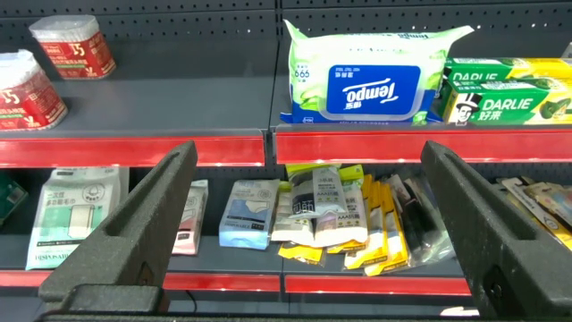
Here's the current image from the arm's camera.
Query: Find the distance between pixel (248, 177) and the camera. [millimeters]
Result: About 814 mm.
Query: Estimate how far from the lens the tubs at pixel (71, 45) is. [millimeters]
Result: About 441 mm.
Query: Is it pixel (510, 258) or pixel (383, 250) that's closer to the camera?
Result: Pixel (510, 258).
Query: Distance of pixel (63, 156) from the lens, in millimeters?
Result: About 391 mm.
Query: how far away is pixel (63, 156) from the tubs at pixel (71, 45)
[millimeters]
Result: About 175 mm.
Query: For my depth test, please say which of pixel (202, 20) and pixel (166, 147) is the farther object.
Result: Pixel (202, 20).
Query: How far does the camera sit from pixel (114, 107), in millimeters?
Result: About 417 mm.
